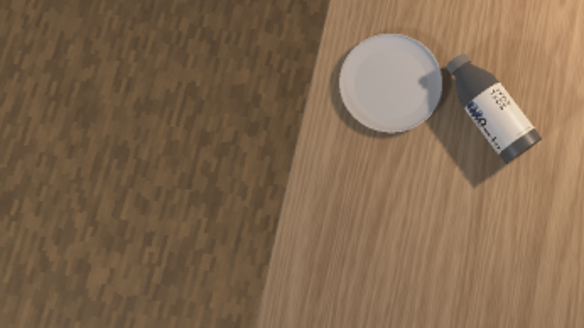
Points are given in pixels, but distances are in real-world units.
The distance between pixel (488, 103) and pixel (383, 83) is 14 cm.
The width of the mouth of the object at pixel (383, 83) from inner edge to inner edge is 13 cm.
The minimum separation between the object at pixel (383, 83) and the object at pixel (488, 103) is 1 cm.
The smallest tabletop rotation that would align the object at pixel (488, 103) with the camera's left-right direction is 57°.
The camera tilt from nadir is 12°.
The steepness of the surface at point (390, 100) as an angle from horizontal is 0°.
